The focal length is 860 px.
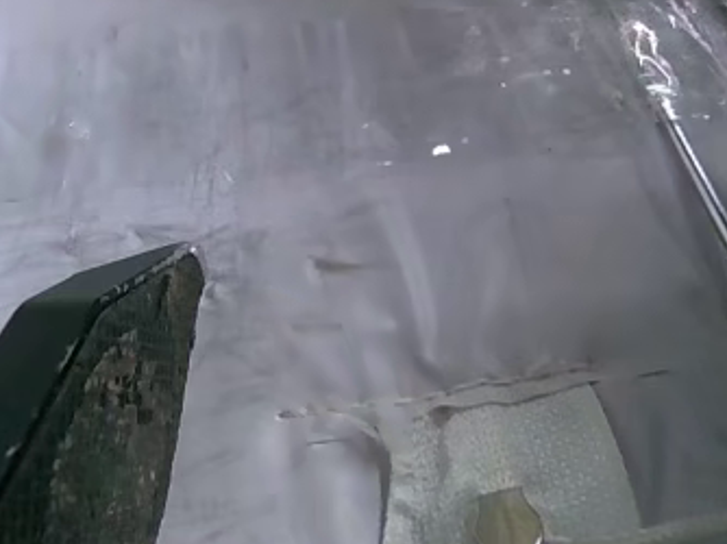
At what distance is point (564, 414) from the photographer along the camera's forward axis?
0.096 m

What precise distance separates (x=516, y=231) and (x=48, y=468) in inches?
2.57

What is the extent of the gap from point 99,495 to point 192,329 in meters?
0.030

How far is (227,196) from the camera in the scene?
0.387 feet

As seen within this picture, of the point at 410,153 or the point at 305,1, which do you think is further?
the point at 305,1

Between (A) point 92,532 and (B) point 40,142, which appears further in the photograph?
(B) point 40,142

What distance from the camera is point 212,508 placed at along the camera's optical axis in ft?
0.306

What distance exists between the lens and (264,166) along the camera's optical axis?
12.1 centimetres

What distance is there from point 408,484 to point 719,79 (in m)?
0.076

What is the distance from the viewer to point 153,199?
0.389ft

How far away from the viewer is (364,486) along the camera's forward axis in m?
0.093

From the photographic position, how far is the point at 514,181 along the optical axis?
0.378 feet

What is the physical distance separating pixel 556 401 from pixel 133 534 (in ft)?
0.150

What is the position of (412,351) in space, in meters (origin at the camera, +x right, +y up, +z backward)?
(0.006, -0.009, -0.102)

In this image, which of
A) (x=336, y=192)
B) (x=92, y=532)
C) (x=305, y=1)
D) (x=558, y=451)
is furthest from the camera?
(x=305, y=1)

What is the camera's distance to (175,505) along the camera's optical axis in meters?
0.094

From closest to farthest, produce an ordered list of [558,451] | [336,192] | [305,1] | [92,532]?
[92,532] < [558,451] < [336,192] < [305,1]

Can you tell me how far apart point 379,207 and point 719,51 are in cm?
6.0

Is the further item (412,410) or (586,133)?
(586,133)

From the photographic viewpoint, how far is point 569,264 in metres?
0.107

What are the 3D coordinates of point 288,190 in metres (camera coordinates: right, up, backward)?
(-0.010, 0.011, -0.118)

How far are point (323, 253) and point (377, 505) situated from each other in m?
0.034

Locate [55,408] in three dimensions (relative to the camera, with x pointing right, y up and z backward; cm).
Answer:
(-2.2, -1.0, -6.5)
